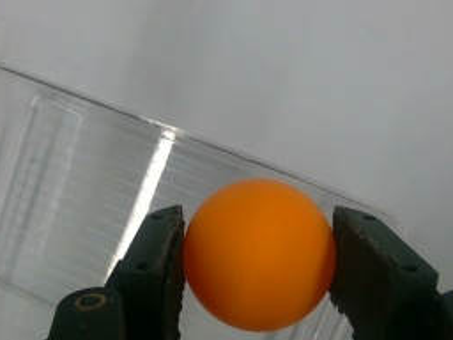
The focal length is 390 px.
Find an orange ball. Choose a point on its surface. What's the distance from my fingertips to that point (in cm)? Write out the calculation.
Where the fingertips would meet: pixel (257, 238), depth ≈ 11.4 cm
Orange ball: pixel (257, 255), depth ≈ 7.9 cm
Ahead = object depth - fingertip depth = 7.9 - 11.4 = -3.5 cm
Right of the fingertips ≈ -0.3 cm
Down from the fingertips ≈ 0.1 cm
Total distance = √(ahead² + right² + down²) = √((-3.5)² + (-0.3)² + 0.1²) = 3.5 cm
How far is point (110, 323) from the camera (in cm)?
6.1
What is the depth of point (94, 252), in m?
0.291
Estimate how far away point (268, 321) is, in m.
0.082
